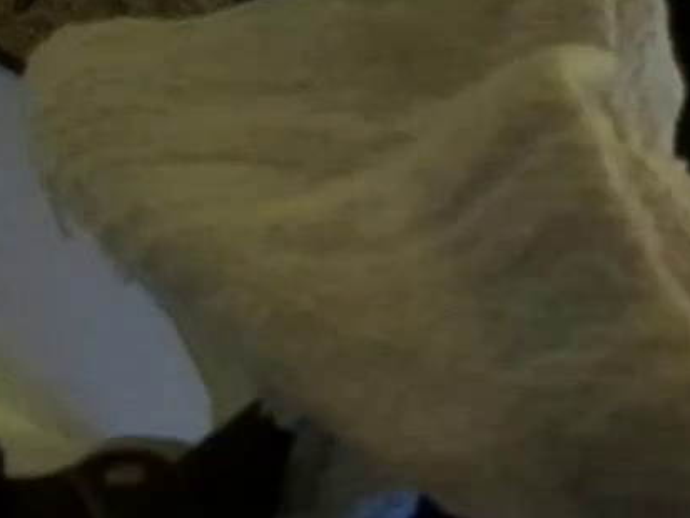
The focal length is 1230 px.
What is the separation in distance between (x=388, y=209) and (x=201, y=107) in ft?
0.08

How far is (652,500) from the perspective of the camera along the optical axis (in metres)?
0.11

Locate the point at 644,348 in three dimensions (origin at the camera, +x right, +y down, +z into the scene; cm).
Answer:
(2.4, 0.7, 11.0)

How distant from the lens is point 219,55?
0.446 feet

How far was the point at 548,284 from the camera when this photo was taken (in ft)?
0.38

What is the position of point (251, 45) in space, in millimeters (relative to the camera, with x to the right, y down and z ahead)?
(-10, -24, 136)

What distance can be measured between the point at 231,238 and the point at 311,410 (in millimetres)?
19

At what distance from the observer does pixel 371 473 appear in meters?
0.12

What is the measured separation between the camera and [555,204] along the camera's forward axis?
0.378ft

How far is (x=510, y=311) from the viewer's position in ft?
0.38

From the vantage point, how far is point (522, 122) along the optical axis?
11.9cm

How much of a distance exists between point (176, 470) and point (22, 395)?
31.2cm

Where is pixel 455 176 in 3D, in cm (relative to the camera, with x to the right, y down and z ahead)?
(1.0, -0.8, 12.0)

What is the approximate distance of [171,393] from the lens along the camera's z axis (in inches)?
17.23

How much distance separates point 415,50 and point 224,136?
22mm

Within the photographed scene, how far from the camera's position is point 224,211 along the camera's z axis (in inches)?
4.92
